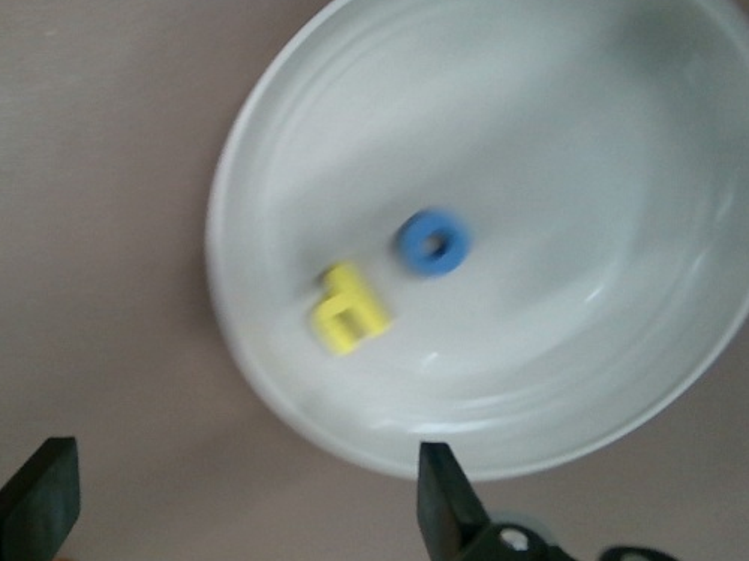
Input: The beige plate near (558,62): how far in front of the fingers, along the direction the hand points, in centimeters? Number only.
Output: 4.6
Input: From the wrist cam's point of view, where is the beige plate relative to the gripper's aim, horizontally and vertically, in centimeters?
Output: 10.2 right, then 11.7 up
